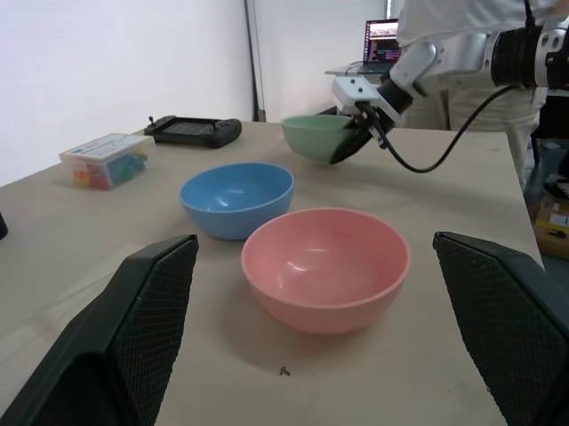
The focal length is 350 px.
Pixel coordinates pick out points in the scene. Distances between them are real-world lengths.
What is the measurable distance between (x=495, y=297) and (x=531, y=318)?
0.034 feet

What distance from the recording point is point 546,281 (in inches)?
2.61

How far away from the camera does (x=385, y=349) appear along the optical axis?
0.827 feet

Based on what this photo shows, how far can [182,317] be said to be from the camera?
89 millimetres

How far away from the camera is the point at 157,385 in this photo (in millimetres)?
72

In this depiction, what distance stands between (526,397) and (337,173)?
0.470 m

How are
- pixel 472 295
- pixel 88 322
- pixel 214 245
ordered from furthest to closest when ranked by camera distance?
pixel 214 245 > pixel 472 295 > pixel 88 322

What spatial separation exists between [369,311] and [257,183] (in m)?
0.257

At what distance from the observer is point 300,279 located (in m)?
0.327

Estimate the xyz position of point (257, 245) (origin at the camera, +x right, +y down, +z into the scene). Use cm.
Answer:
(-2.4, 2.7, 30.9)

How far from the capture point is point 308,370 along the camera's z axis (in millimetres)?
245

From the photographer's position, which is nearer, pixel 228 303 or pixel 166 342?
pixel 166 342

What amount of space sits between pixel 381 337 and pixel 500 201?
26.1 centimetres

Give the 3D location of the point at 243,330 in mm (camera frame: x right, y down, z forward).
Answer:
(-33, 92, 281)

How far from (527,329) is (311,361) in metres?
0.206

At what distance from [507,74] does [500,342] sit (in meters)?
0.396

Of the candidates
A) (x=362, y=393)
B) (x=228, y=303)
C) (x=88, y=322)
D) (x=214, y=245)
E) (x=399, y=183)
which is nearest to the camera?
(x=88, y=322)

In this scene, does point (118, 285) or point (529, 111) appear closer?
point (118, 285)

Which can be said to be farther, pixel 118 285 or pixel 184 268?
pixel 184 268

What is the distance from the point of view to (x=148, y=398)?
0.224 feet

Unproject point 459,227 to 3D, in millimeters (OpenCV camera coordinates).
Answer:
(186, 13, 376)

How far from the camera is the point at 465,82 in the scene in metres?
0.405

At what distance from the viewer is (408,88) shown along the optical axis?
432mm
